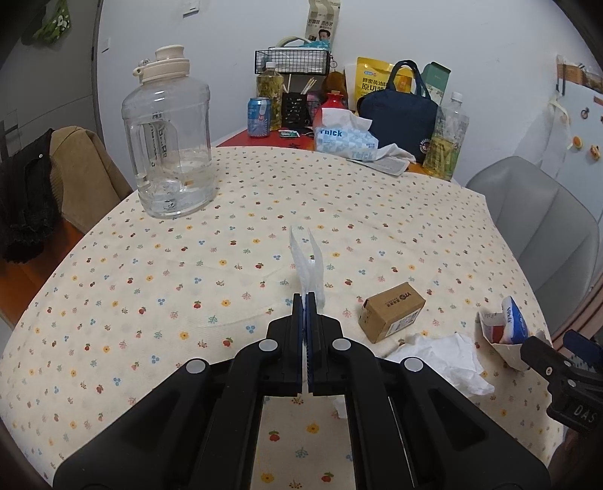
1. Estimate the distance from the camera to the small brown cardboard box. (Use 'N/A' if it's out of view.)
Depth: 15.7cm.
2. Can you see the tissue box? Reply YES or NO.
YES
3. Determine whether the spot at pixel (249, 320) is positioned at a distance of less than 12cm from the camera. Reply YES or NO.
NO
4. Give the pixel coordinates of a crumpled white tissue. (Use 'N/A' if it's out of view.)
(445, 358)
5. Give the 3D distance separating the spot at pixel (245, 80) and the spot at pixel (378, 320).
roughly 98.4cm
